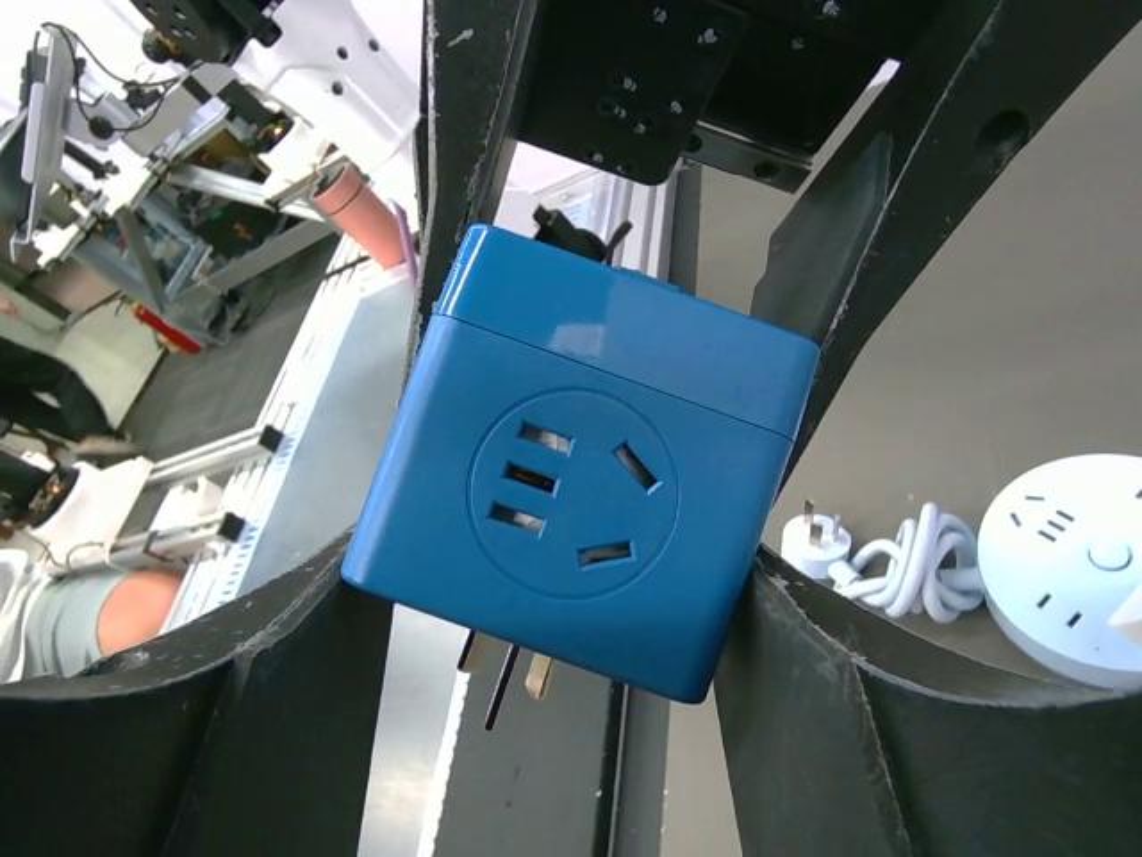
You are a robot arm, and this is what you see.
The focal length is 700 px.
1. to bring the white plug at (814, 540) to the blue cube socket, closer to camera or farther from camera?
closer
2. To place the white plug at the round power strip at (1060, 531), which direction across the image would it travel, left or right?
right
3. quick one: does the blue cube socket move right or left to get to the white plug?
right
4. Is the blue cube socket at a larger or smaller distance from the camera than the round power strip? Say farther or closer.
closer
